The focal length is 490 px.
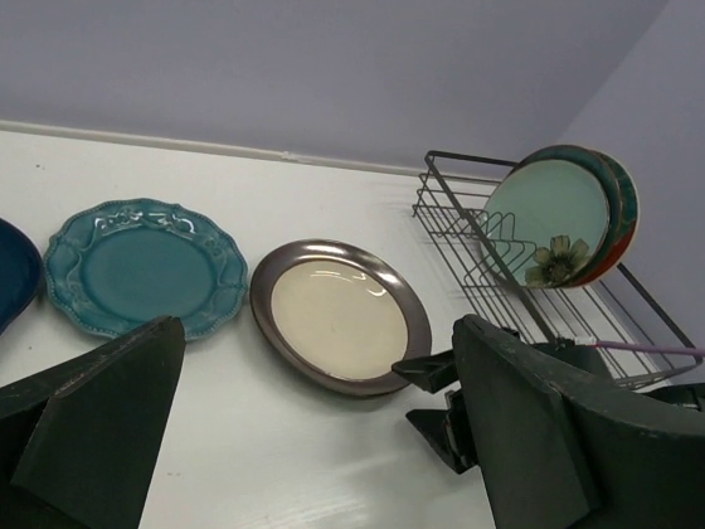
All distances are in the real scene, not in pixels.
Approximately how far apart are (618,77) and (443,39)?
37.7 centimetres

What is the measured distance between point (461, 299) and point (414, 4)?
0.421m

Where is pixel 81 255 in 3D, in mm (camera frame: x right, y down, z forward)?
(-281, -10, 497)

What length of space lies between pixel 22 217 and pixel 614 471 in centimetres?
59.2

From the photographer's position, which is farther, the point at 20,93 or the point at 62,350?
the point at 20,93

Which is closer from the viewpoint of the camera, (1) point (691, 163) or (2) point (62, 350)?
(2) point (62, 350)

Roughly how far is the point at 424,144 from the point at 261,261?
46.5cm

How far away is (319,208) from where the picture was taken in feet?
2.370

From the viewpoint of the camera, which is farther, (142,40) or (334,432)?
(142,40)

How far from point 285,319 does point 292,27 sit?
39.8cm

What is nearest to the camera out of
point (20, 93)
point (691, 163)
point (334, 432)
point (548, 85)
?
point (334, 432)

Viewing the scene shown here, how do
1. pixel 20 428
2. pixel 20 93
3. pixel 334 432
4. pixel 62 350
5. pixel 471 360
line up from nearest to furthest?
pixel 20 428, pixel 471 360, pixel 62 350, pixel 334 432, pixel 20 93

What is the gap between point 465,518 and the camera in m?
0.476

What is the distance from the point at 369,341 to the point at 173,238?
0.259 metres

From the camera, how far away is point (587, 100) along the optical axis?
37.68 inches

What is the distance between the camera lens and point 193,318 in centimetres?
49.9

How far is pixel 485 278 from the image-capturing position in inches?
29.91

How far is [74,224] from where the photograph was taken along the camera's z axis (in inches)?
19.93

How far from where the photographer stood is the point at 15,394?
8.3 centimetres

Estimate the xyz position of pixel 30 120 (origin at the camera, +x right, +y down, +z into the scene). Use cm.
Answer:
(-42.6, -19.1, 63.3)

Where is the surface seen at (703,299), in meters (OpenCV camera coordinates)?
(0.553, 0.055, 0.787)

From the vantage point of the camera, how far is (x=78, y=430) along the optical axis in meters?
0.089

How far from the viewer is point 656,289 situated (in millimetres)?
847
